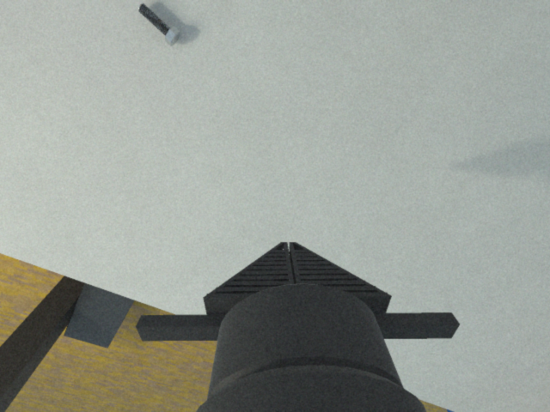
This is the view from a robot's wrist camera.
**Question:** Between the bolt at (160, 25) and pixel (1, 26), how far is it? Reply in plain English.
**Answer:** Around 102 millimeters, point to point.

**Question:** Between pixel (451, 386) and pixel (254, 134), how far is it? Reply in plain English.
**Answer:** Around 512 millimeters, point to point.

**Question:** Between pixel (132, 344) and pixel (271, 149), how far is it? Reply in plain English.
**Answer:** Around 2144 millimeters, point to point.

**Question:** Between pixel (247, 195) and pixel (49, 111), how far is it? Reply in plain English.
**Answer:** Around 159 millimeters, point to point.

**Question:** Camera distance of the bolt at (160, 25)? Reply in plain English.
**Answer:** The bolt at (160, 25) sits about 155 millimeters away.

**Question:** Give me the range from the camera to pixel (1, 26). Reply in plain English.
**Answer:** About 156 millimeters.

